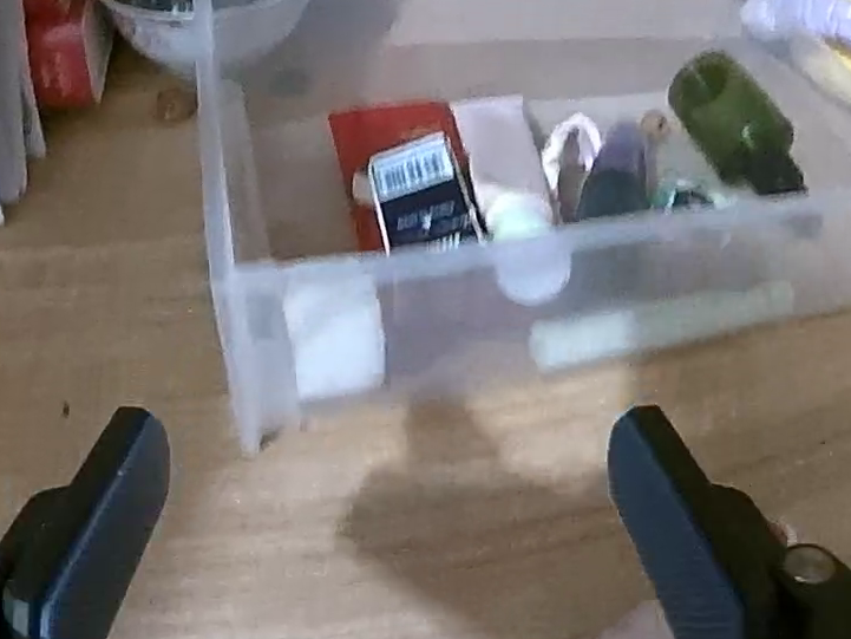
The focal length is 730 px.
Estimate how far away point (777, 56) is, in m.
0.294
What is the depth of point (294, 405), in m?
0.200
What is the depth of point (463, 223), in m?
0.216
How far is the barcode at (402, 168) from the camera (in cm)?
22.9
